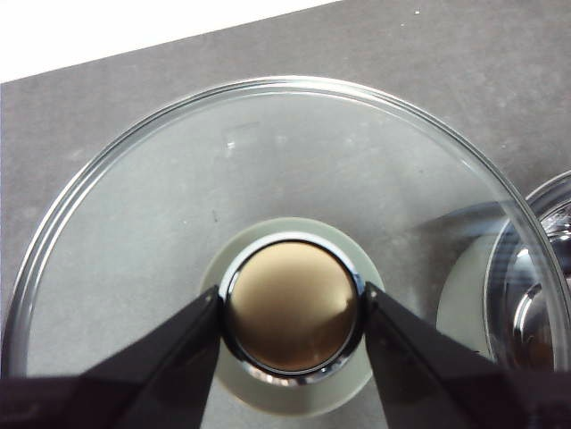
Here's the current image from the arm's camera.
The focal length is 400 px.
Hey, which is nearer the camera, point (184,48) or point (354,223)?
A) point (184,48) B) point (354,223)
=> B
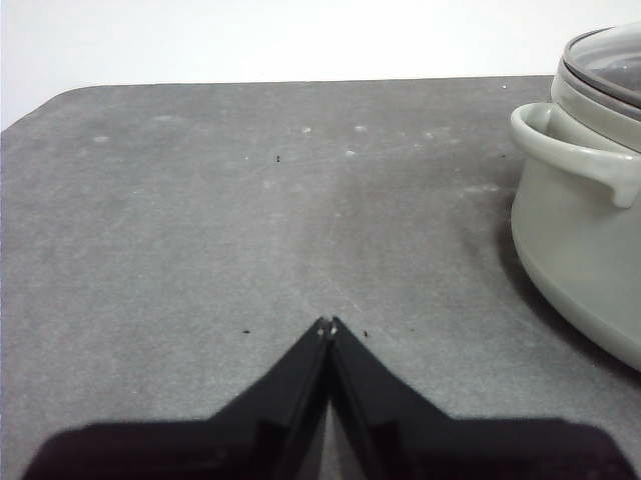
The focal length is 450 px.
Hey, which is nearer the camera, point (308,291) or point (447,180)?
A) point (308,291) B) point (447,180)
=> A
